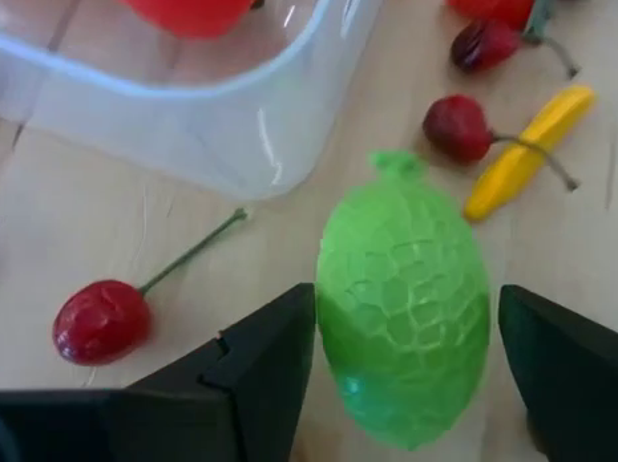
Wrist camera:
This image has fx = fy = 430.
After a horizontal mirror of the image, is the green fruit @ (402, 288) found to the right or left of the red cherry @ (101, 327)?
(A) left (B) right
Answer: A
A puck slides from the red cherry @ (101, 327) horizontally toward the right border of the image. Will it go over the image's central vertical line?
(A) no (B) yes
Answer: B
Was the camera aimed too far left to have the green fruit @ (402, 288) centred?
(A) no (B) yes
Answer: B
